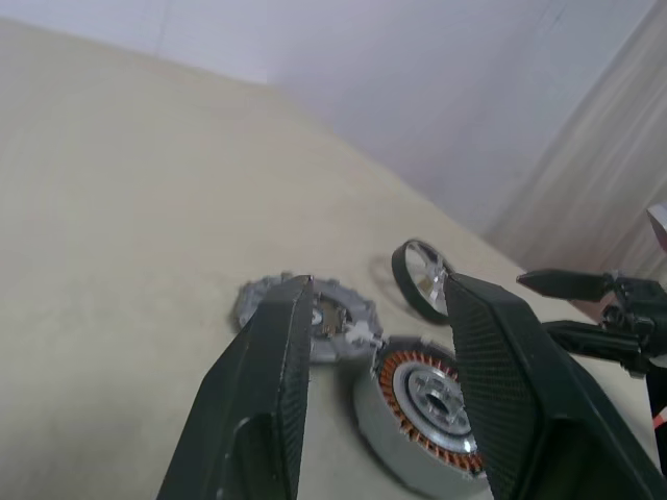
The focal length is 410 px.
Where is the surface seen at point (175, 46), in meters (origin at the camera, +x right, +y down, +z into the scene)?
(-0.242, -0.319, 0.625)

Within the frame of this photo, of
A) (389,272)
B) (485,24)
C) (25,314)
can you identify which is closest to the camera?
(25,314)

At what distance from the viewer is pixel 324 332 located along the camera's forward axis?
0.216m

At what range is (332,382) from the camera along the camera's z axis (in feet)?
0.697

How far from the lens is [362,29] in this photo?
0.802 metres

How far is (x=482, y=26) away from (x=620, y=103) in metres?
0.436

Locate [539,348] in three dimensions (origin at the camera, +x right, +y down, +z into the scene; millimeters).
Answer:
(34, 16, 67)

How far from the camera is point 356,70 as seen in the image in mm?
834

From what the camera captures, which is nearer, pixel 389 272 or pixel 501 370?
pixel 501 370

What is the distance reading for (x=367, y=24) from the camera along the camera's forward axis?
0.800 meters

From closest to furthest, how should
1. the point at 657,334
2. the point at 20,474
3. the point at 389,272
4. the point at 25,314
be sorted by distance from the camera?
the point at 20,474
the point at 25,314
the point at 657,334
the point at 389,272

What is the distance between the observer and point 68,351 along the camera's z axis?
170mm

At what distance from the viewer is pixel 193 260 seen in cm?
25.9

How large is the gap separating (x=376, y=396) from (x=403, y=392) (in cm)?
1.4

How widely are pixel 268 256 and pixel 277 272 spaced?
18 millimetres

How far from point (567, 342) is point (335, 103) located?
0.701 m

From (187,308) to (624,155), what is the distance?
119.7 centimetres

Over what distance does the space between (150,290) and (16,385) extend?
0.264 feet

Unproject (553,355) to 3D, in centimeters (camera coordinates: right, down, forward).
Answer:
(3.6, 1.7, 6.6)

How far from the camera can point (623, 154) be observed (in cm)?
103.8

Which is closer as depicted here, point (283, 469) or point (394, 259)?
point (283, 469)

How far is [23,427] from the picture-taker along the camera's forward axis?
5.41 inches
